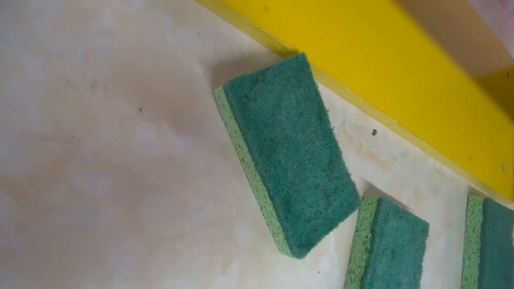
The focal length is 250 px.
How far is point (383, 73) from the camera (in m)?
0.224
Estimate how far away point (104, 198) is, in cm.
13.1
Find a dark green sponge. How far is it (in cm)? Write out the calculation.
Position in the image: (269, 103)
Edge pixels: (258, 71), (321, 238)
Span in the image = √((321 - 258)² + (238 - 71)²) = 178 px
Actual span ≈ 11.3 cm
Distance = focal length × actual span / span in the image = 250 × 11.3 / 178 = 15.9 cm
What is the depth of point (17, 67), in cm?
11.7
